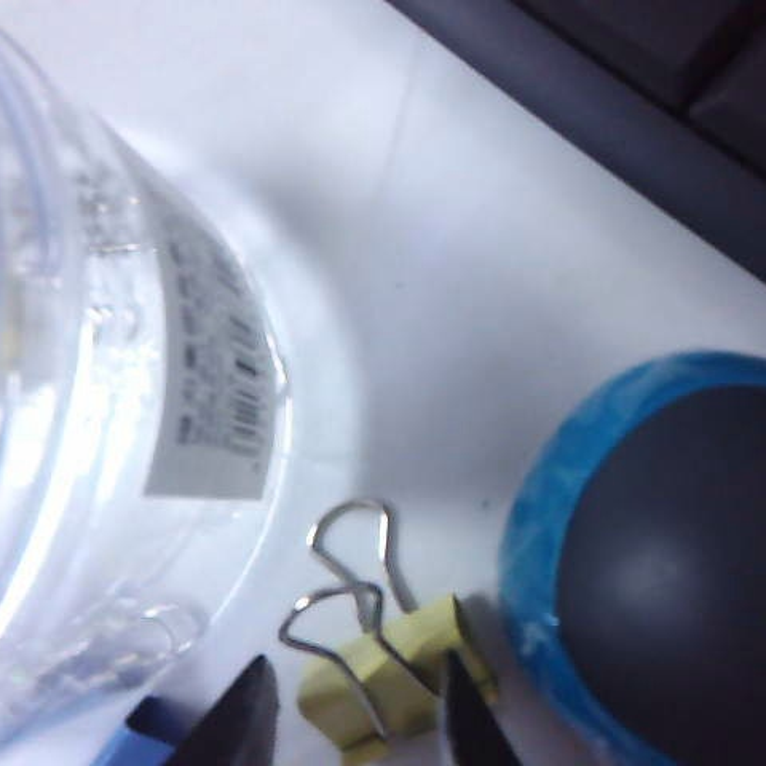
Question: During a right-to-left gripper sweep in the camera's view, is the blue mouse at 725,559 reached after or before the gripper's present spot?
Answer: before

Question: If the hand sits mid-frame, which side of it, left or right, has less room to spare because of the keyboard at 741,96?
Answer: right

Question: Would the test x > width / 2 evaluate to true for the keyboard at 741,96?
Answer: yes

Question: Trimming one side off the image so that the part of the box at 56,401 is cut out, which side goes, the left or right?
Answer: left

